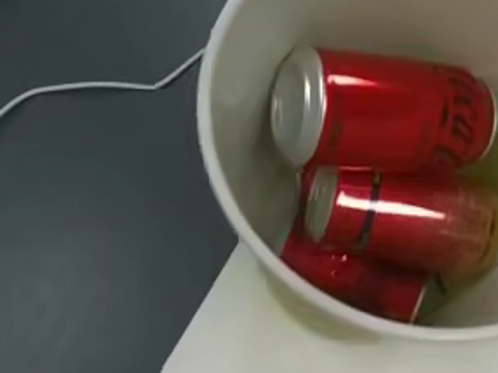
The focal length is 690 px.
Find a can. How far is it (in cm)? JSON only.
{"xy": [316, 107], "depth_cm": 35.3}
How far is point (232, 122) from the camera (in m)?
0.35
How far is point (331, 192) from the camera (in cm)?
40.7
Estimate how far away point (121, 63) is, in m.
1.38
